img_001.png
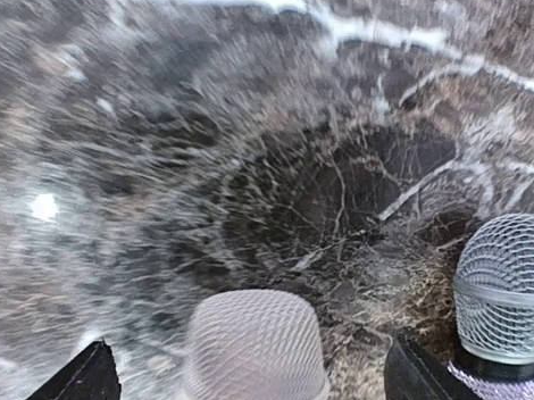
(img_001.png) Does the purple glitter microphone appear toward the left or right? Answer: Right.
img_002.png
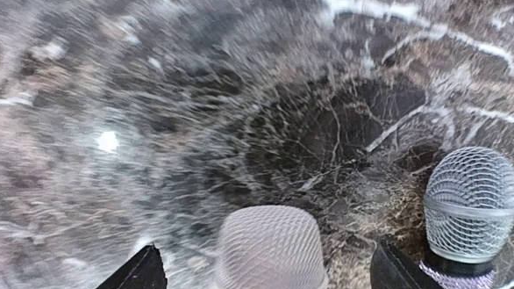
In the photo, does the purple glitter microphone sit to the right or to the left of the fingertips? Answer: Right.
